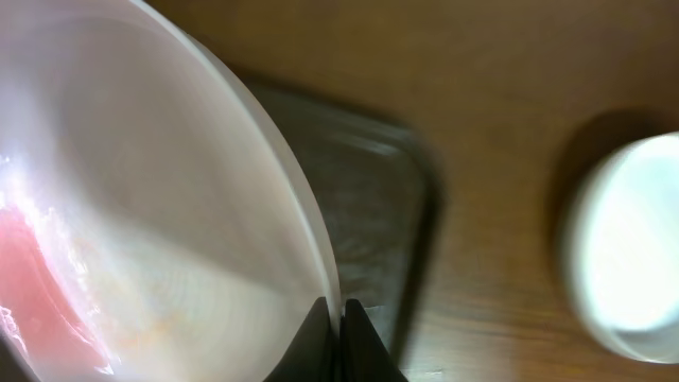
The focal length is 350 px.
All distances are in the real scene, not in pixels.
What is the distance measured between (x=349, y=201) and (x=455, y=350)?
5.64 inches

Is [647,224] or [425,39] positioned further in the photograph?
[647,224]

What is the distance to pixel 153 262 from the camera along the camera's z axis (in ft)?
0.37

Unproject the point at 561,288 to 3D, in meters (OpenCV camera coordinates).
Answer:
(0.188, 0.082, 0.285)

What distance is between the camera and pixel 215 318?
111 millimetres

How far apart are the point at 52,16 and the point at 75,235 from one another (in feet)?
0.23

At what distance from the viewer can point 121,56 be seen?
0.311 feet

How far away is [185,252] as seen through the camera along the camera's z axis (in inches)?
4.27

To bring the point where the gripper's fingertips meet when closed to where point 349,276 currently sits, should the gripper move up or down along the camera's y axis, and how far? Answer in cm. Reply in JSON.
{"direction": "down", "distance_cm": 2.7}

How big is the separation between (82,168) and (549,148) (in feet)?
1.03

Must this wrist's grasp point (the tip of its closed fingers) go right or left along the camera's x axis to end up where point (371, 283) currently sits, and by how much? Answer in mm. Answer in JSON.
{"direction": "right", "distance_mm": 26}

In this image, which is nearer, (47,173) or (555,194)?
(47,173)

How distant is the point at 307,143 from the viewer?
238 millimetres

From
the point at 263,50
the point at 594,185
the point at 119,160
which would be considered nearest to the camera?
the point at 119,160

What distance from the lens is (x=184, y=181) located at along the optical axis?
10.2 cm

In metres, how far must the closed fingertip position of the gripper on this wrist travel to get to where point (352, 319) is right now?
0.02

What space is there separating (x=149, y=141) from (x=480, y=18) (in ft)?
0.89

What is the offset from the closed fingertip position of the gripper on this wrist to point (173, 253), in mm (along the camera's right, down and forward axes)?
(-52, -15, 15)

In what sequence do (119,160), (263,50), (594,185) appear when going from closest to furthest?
1. (119,160)
2. (263,50)
3. (594,185)

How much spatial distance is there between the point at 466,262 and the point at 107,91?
25.1 centimetres

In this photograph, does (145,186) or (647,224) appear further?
(647,224)

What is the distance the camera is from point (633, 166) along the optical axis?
28.9 cm

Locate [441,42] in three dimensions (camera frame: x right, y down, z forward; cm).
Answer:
(8.1, -11.3, 26.4)

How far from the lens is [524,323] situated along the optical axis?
0.28 metres

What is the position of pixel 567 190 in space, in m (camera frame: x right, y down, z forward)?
(0.194, 0.001, 0.287)

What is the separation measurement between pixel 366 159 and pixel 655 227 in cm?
27.3

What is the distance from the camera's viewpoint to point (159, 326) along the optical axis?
11.8cm
